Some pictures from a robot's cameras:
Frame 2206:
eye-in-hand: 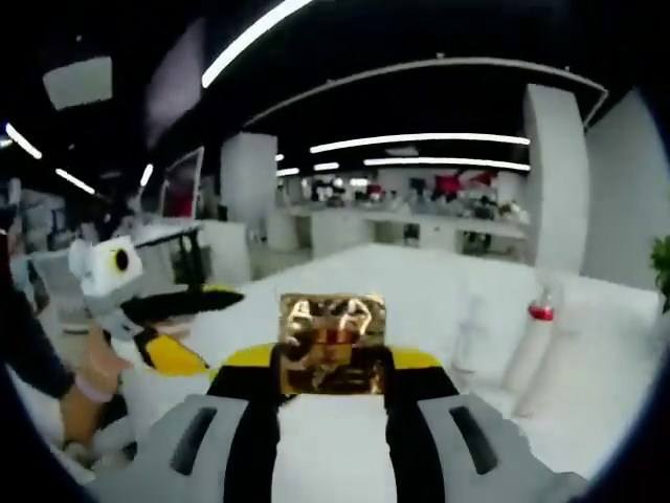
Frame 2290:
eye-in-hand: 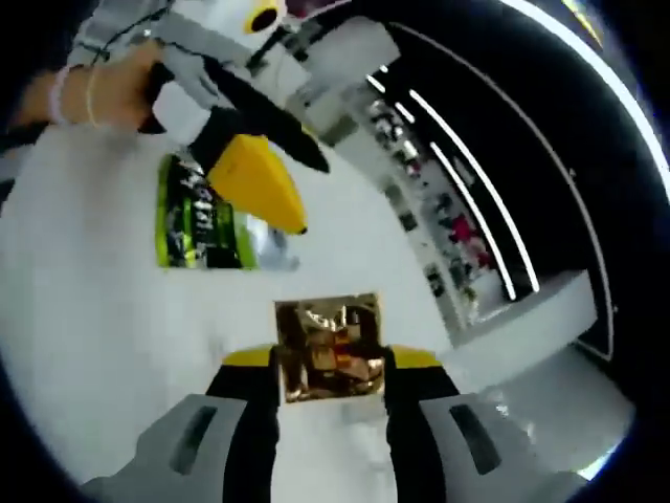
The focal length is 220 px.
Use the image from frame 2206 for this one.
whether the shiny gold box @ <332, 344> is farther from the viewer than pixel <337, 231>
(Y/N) N
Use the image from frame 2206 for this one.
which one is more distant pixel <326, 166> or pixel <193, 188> pixel <326, 166>
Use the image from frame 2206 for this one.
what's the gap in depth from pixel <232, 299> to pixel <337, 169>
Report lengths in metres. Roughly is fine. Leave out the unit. 4.5
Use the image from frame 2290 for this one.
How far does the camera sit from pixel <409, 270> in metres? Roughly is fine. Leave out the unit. 0.7
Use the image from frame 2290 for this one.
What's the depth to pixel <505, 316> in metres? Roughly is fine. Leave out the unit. 2.0
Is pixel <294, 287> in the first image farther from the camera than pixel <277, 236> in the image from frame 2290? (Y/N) Y
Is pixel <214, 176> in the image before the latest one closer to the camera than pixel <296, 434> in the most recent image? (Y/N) N
